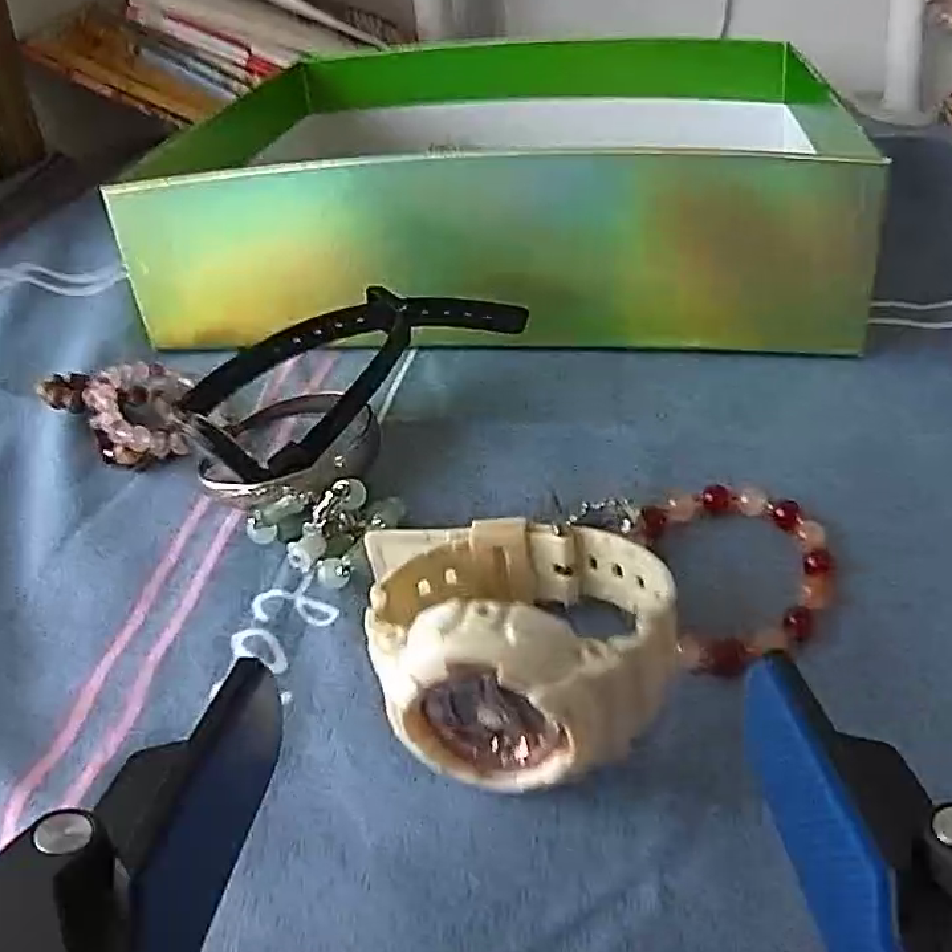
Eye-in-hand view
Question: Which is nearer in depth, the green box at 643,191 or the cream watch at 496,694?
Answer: cream watch

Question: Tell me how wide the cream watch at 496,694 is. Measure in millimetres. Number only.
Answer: 59

